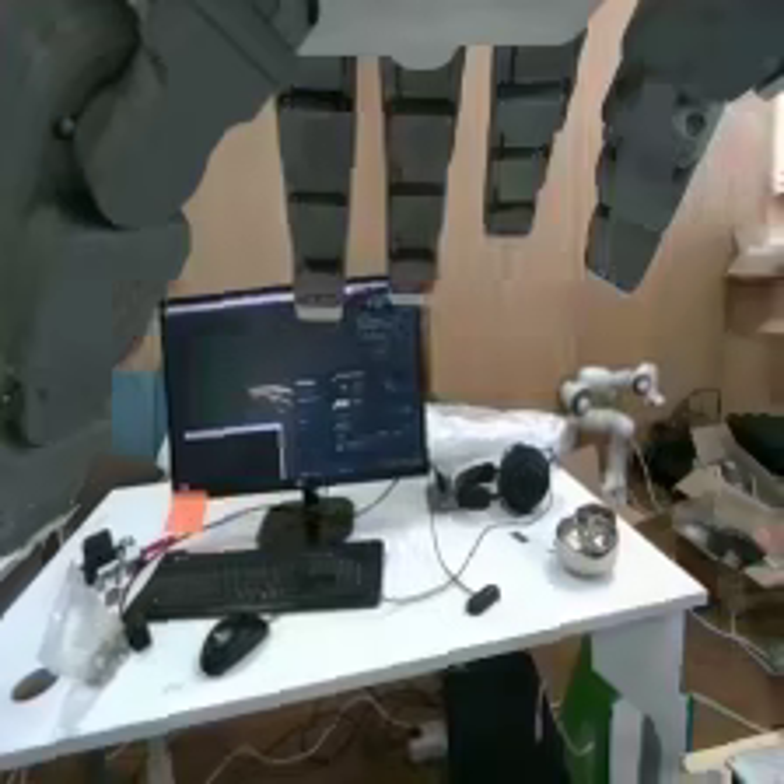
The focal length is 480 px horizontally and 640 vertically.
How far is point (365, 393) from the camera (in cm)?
100.8
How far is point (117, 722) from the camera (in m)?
0.634
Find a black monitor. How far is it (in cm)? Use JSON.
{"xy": [264, 397], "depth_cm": 100.0}
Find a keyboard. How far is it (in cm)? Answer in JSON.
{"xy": [348, 575], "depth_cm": 86.0}
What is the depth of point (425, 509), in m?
1.085
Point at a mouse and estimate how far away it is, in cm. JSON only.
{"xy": [232, 638], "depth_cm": 71.6}
